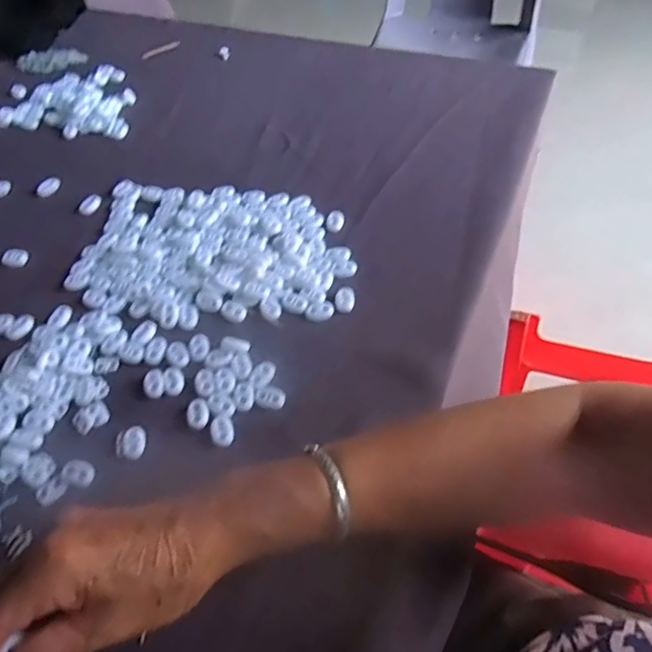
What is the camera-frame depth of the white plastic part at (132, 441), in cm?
39.0
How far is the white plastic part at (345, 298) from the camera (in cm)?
46.5
